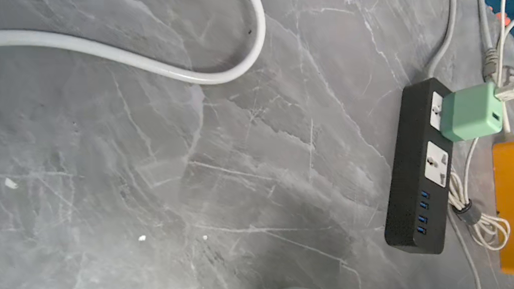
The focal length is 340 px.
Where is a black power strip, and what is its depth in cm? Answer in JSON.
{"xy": [415, 224], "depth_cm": 29.9}
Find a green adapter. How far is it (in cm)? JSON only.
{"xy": [473, 113], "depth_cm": 30.7}
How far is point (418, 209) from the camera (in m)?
0.303
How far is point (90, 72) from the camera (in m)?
0.195
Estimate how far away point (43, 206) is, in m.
0.177
